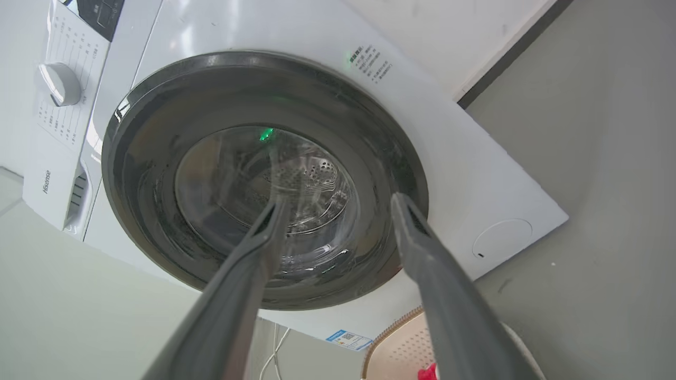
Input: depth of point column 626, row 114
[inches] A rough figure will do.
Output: 20 in
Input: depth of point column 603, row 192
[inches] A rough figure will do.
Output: 19 in
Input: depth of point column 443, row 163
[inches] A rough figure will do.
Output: 16 in
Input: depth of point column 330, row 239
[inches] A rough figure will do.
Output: 20 in
